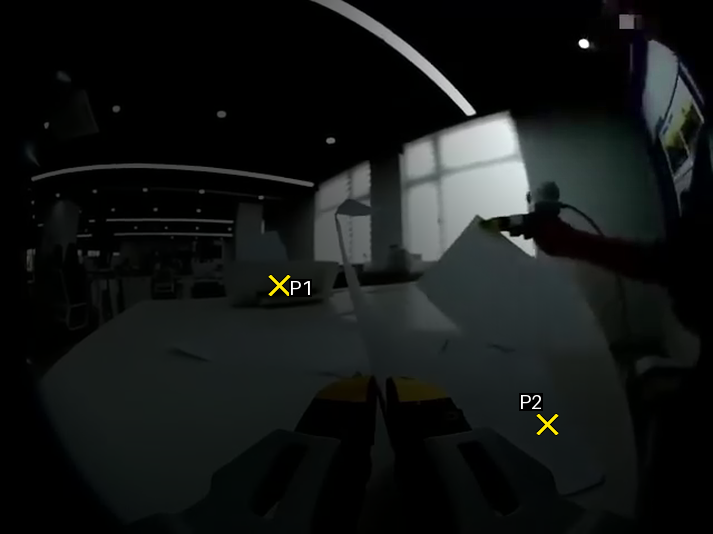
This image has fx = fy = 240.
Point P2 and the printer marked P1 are 0.8 m apart.
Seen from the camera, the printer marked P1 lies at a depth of 0.8 m.
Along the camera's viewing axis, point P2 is 0.1 m out.
